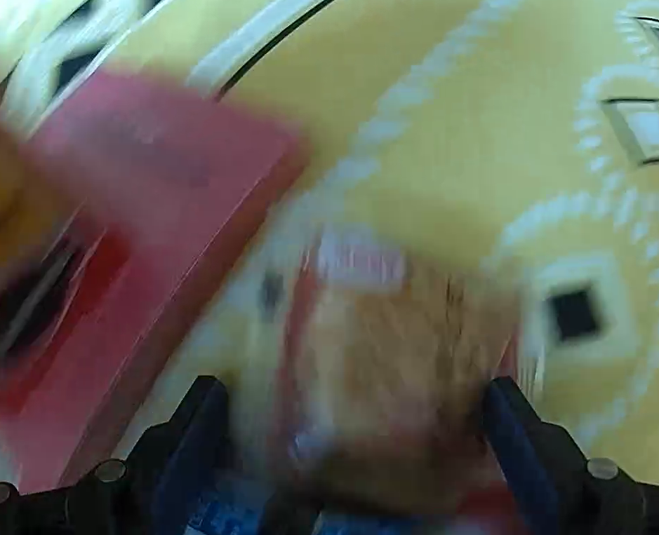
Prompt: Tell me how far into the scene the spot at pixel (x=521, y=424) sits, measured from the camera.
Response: Roughly 7.9 cm from the viewpoint.

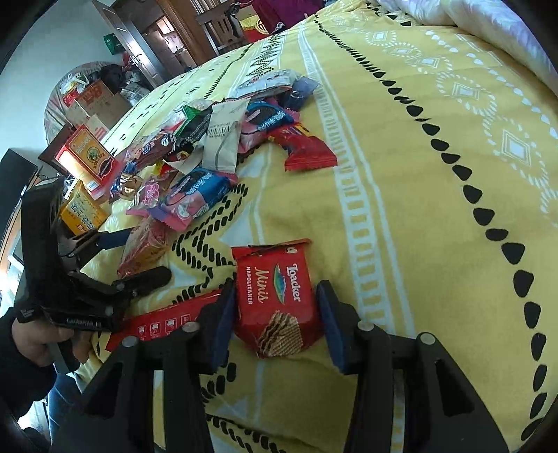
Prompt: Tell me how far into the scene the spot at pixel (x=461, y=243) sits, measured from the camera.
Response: Roughly 8.5 cm from the viewpoint.

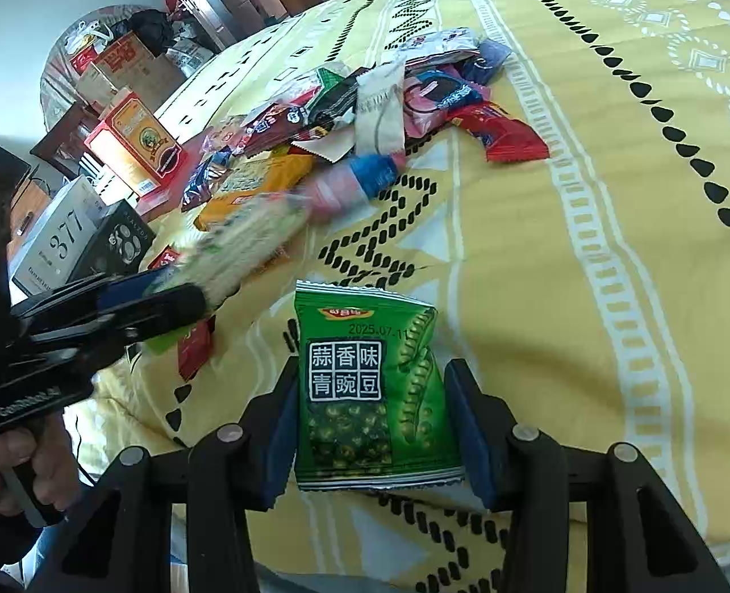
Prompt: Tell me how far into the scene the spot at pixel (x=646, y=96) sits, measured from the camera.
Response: Roughly 15.2 cm from the viewpoint.

